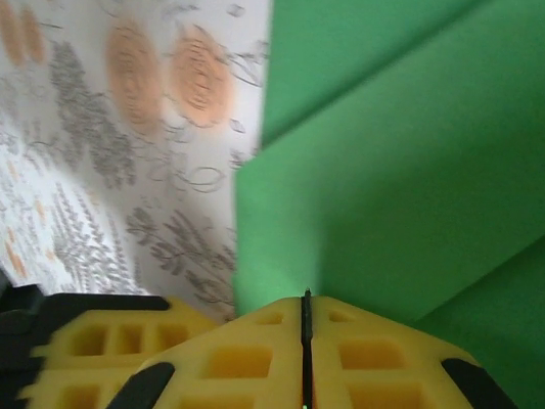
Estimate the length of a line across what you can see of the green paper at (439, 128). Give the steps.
True size ≈ 3.3 cm
Opposite edges: (396, 63), (520, 250)
Size in the image = √((520 − 396)² + (250 − 63)²) = 224 px
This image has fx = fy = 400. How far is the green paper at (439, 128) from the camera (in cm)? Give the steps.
Depth = focal length × true size ÷ size in the image = 400 × 3.3 ÷ 224 = 5.9 cm
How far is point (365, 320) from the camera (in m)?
0.076
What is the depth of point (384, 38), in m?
0.067
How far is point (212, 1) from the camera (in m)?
0.103
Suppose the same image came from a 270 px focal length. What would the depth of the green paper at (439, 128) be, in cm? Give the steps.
Depth = focal length × true size ÷ size in the image = 270 × 3.3 ÷ 224 = 4.0 cm
